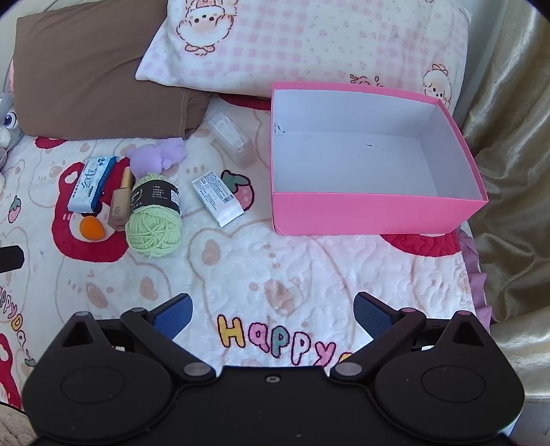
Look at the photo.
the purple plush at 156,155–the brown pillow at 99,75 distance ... 25 centimetres.
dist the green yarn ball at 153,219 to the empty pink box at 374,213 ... 27 centimetres.
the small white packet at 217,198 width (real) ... 4 centimetres.
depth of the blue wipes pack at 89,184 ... 38 centimetres.
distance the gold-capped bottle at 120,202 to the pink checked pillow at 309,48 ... 41 centimetres.
